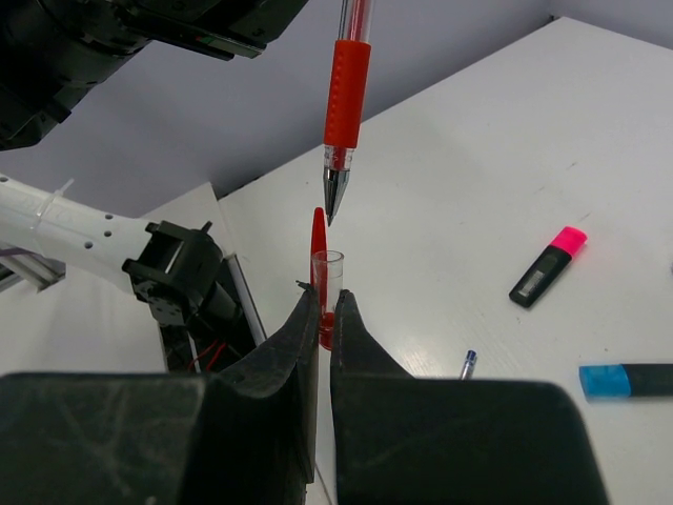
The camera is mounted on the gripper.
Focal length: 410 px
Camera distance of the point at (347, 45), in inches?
4.6
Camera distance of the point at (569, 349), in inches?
14.8
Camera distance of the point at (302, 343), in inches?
3.7
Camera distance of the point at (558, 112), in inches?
22.8
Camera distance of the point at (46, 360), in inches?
21.8
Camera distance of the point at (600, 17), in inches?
26.9
